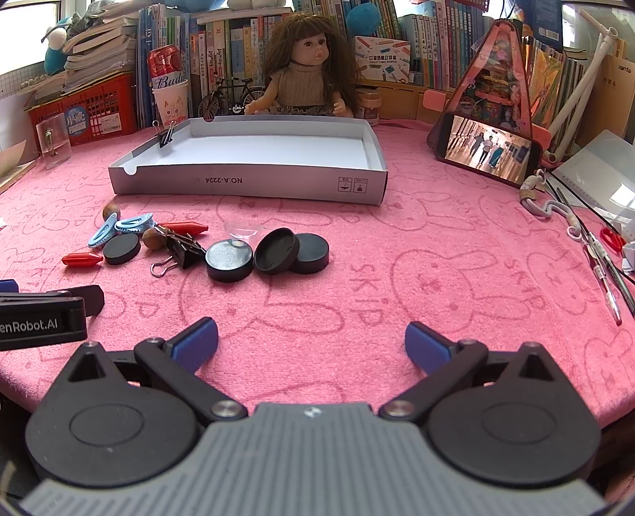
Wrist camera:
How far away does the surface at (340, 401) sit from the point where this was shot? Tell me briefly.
The surface at (340, 401) sits about 5.1 in away.
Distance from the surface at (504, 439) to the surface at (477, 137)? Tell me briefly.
It's about 17.4 in.
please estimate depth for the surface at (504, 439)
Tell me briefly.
Maybe 1.6 in.
